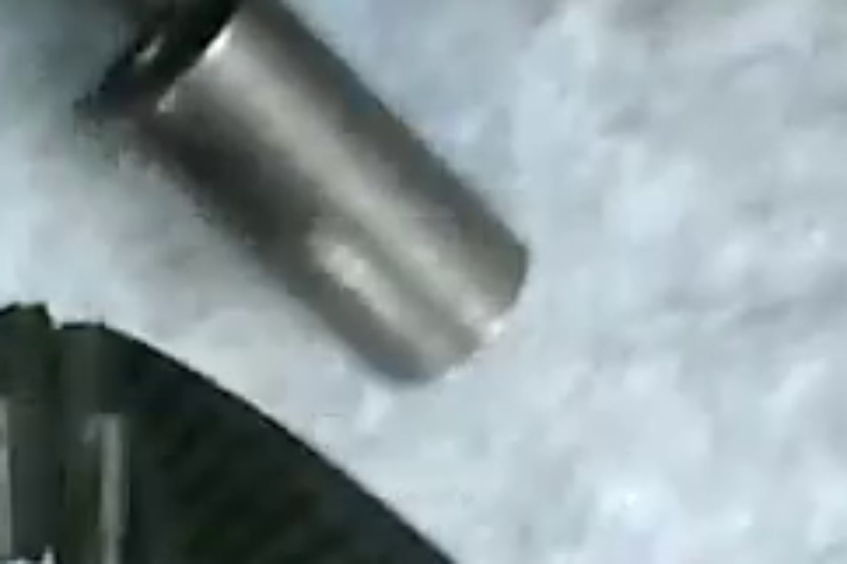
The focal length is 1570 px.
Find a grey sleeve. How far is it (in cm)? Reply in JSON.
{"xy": [334, 162], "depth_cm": 12.0}
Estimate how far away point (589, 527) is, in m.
0.153
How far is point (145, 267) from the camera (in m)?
0.140
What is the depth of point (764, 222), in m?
0.142
